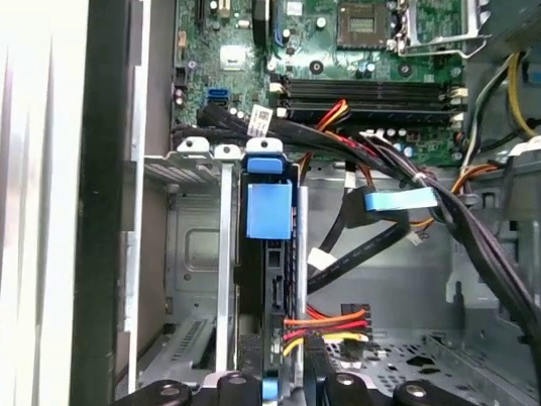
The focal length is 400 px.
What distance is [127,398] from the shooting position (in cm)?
9.9

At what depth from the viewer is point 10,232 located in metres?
0.339

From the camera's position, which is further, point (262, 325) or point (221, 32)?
point (221, 32)

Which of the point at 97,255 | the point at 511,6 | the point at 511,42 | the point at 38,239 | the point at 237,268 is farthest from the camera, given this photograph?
the point at 38,239

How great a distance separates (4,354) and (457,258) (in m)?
0.376

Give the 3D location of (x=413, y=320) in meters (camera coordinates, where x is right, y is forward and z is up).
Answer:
(0.122, 0.346, -0.100)

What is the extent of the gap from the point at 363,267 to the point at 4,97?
349 mm

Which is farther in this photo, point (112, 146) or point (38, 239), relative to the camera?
point (38, 239)

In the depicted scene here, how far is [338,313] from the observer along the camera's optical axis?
34.4 cm

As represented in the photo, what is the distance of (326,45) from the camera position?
0.336 metres

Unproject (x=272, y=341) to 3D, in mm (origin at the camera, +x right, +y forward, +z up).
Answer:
(1, 188, -64)

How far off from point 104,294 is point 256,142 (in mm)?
96

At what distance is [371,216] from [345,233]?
19.8cm

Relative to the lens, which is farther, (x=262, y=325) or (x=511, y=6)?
(x=511, y=6)

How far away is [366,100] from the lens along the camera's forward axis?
32.9 cm

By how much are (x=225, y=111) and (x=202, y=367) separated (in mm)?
160

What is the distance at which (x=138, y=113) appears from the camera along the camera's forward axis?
180 millimetres

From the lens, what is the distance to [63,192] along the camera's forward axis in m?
0.341

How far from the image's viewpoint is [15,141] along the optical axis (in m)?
0.342

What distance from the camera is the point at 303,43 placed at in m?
0.335

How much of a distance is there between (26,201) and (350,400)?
1.106ft

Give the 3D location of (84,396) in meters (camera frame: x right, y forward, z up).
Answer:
(-0.079, 0.168, -0.082)

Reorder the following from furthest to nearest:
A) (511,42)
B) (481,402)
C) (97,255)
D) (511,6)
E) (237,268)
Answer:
(511,42), (511,6), (481,402), (237,268), (97,255)
